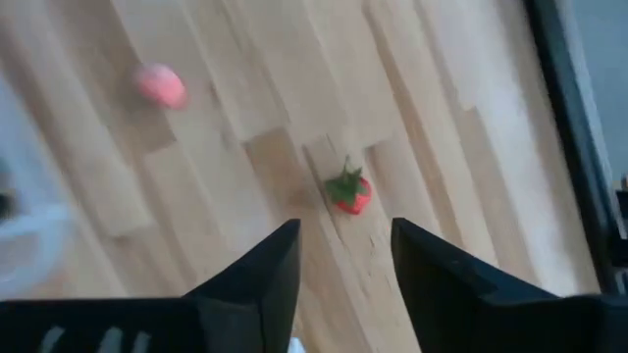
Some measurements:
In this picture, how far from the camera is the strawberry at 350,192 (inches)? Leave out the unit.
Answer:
9.9
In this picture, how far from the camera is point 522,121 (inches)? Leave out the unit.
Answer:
11.7
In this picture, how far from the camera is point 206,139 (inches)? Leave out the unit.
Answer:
10.1
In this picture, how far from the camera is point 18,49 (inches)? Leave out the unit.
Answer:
9.0
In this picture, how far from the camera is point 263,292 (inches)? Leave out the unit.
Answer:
2.4
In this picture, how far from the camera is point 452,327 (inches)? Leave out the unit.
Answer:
2.7
